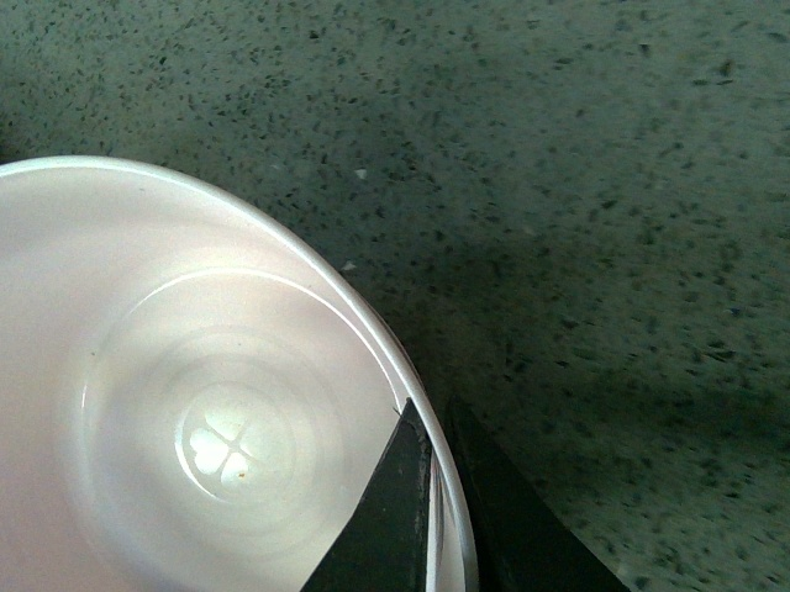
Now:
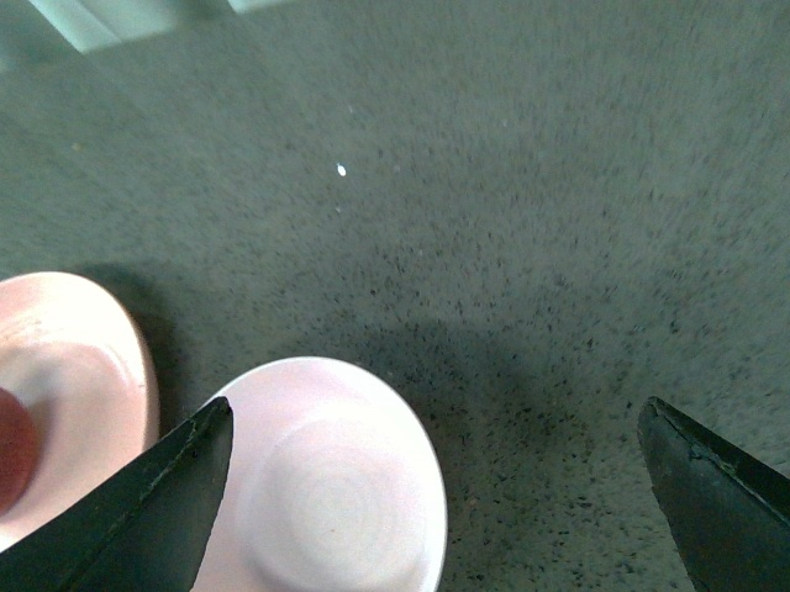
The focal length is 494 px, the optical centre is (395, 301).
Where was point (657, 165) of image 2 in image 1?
out of view
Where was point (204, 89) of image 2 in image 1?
out of view
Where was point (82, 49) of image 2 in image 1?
out of view
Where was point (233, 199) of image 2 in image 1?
out of view
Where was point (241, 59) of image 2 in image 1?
out of view
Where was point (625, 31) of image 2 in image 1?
out of view
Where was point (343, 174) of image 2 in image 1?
out of view
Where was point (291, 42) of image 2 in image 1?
out of view
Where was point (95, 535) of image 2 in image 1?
on the gripper
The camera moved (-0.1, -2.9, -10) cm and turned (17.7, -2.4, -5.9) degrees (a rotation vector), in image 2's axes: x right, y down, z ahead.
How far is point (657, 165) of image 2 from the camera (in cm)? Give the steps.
Match in image 1: out of view, so can't triangulate
Estimated depth: about 24.3 cm
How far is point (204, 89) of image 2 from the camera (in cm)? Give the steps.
Match in image 1: out of view, so can't triangulate
Estimated depth: about 37.9 cm
